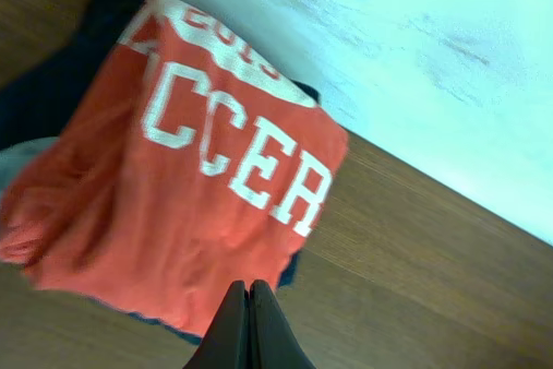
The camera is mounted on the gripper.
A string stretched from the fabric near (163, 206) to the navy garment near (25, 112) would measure 14.3 cm.
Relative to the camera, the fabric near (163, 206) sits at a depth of 22.2 cm.
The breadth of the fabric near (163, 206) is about 18.0 cm.
